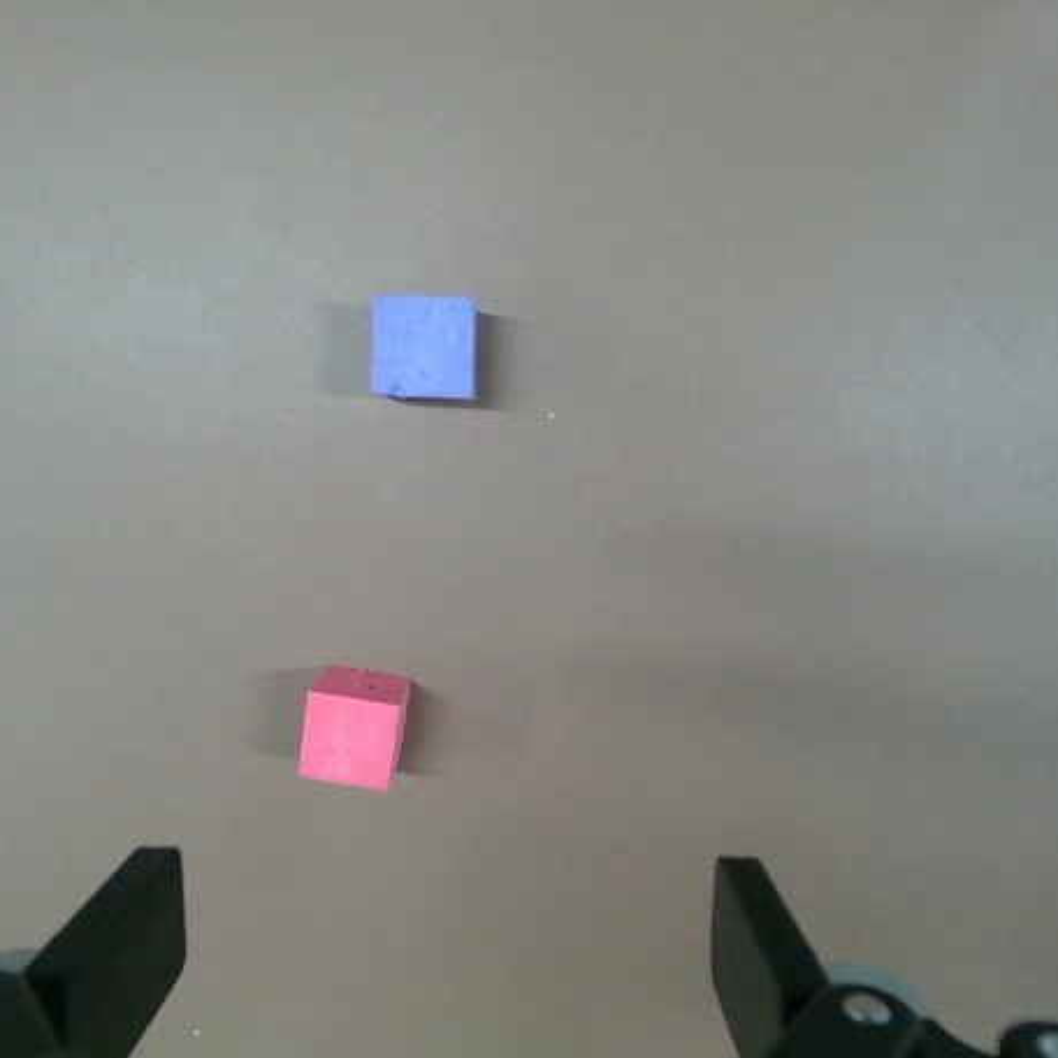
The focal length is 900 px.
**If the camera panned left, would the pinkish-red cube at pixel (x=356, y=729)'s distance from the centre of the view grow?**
no

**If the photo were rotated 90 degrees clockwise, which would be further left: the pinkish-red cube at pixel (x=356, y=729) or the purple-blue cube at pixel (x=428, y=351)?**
the pinkish-red cube

